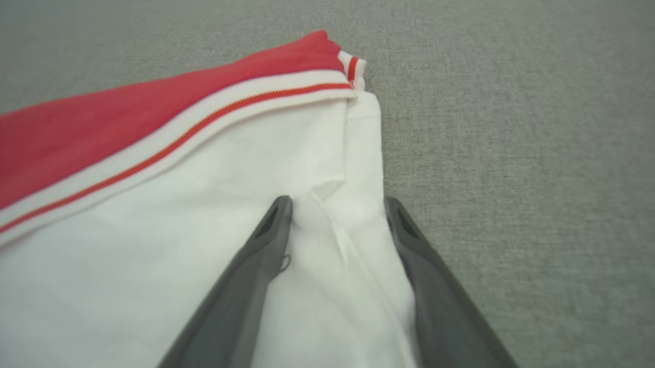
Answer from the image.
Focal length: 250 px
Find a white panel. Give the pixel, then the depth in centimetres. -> (x=128, y=205), 10.6 cm
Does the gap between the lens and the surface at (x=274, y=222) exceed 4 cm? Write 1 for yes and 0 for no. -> 1
